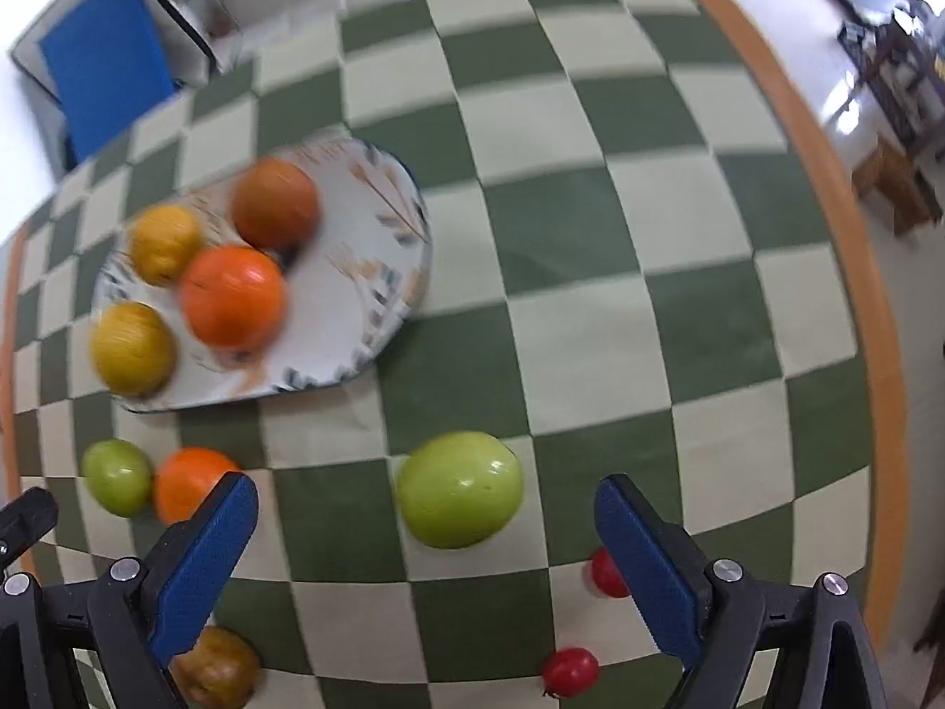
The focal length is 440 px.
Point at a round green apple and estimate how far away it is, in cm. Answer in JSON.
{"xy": [460, 486], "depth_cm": 18.4}
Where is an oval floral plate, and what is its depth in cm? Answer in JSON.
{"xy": [354, 284], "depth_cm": 24.8}
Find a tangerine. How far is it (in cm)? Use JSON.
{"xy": [232, 291], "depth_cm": 21.4}
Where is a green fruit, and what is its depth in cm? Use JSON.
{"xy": [113, 467], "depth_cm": 23.8}
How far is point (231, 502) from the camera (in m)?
0.098
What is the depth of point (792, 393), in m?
0.188
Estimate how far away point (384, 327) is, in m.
0.224
